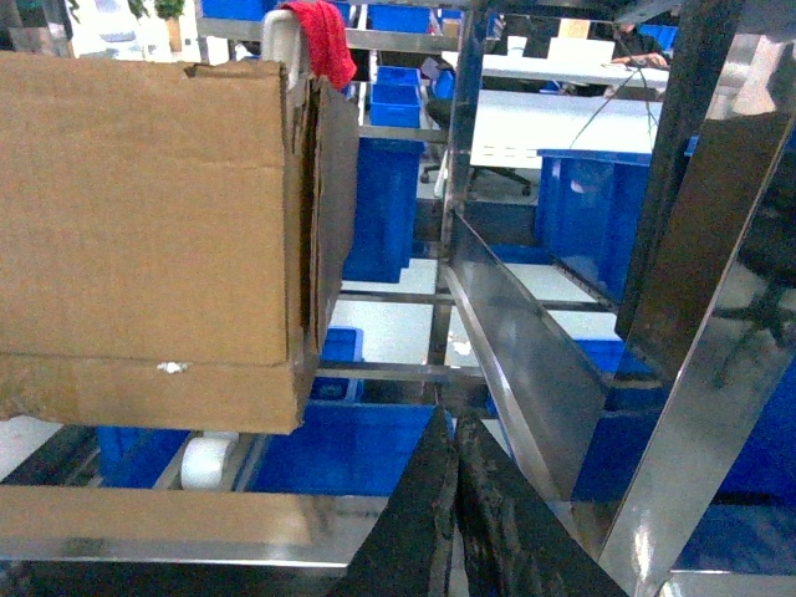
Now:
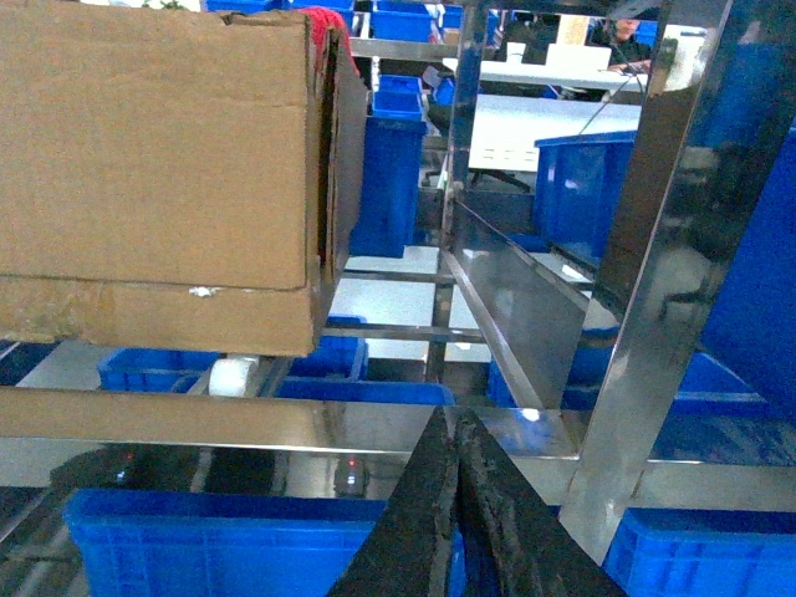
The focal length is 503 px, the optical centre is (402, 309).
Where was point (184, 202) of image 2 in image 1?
[148, 272]
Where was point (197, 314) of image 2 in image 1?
[167, 390]
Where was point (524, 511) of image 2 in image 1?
on the gripper
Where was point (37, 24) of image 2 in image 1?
out of view
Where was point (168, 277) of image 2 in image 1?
[133, 353]
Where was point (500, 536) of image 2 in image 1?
on the gripper
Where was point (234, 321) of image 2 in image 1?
[209, 398]
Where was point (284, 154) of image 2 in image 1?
[259, 221]
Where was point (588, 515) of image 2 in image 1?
out of view
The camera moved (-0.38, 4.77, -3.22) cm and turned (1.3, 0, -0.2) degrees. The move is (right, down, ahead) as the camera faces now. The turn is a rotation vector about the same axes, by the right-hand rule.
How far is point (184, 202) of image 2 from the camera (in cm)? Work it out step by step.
In image 1: (148, 272)
Lens distortion: small
Corrected for the turn = (148, 272) rotated by (-1.3, 0, 0.2) degrees = (148, 283)
Disparity in y = 283 - 202 = 81 px
Pixels from centre = 283 - 309 = -26 px
Depth = (focal length · move down - pixels from centre · move ahead) / disparity = (503 · 4.77 - (-26) · (-3.22)) / 81 = (2399.31 - 83.72) / 81 = 2315.59 / 81 = 28.6 cm
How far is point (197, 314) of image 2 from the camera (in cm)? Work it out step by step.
In image 1: (167, 390)
Lens distortion: small
Corrected for the turn = (167, 390) rotated by (-1.3, 0, 0.2) degrees = (166, 401)
Disparity in y = 401 - 314 = 87 px
Pixels from centre = 401 - 309 = 92 px
Depth = (focal length · move down - pixels from centre · move ahead) / disparity = (503 · 4.77 - 92 · (-3.22)) / 87 = (2399.31 - (-296.24)) / 87 = 2695.55 / 87 = 31.0 cm
